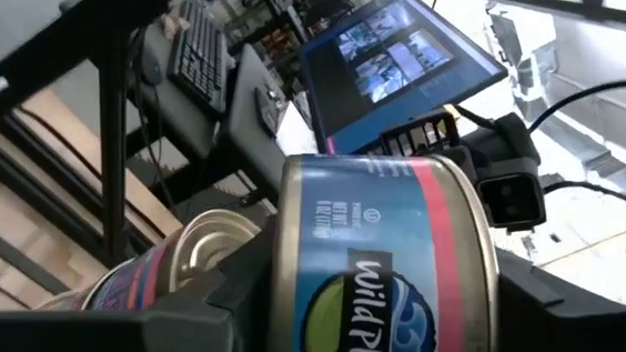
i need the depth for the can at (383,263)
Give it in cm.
7 cm
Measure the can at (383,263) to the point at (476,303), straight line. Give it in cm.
2 cm
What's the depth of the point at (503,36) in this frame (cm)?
348 cm
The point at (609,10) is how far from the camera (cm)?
190 cm
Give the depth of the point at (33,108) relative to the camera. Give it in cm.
50 cm
